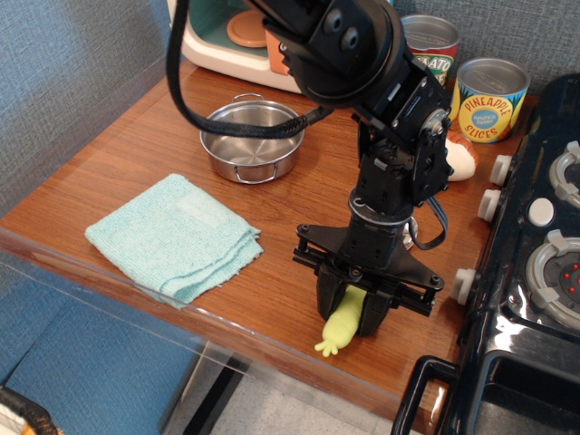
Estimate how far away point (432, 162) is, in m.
0.30
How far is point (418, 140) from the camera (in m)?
0.28
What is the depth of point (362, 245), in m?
0.34
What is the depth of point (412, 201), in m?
0.31
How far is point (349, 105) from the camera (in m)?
0.22
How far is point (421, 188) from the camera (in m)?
0.31
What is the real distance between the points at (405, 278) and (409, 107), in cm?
13.3
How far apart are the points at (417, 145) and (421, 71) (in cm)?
4.5
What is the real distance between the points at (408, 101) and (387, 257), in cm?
12.1
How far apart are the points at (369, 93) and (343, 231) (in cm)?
17.3
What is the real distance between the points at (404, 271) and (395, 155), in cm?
8.3
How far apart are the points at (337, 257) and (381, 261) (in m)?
0.03
